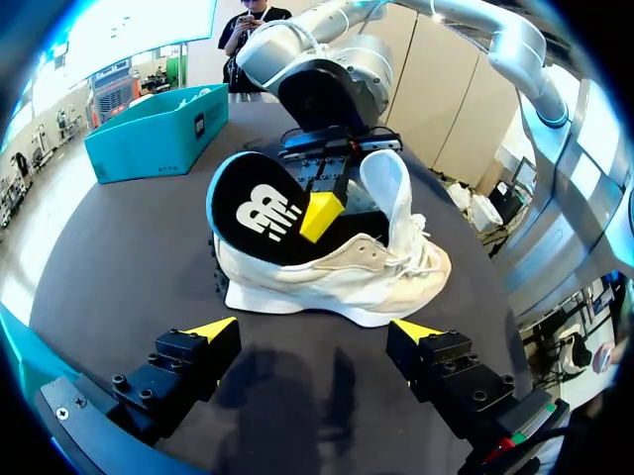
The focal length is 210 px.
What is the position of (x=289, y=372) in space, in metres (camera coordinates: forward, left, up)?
(0.178, 0.025, -0.130)

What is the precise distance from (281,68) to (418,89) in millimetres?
2128

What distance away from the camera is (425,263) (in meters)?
0.216

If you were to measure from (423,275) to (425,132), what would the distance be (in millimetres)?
2379

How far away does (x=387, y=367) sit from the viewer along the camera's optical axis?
0.192 m

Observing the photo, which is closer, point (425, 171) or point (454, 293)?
point (454, 293)

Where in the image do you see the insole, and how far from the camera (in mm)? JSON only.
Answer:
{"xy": [260, 208], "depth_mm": 128}

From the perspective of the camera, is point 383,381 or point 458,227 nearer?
point 383,381

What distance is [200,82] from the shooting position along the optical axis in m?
1.517

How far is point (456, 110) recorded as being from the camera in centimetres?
160.1

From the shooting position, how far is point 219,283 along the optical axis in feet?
0.726

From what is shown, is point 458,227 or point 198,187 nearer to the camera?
point 198,187

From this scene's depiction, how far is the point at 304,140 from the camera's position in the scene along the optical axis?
0.641ft

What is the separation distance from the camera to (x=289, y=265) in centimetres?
16.3

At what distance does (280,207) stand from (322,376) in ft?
0.547

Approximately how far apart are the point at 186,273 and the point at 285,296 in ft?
0.443

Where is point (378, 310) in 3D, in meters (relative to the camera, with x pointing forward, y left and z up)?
(0.212, -0.069, -0.074)

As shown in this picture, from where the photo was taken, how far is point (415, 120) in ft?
5.889
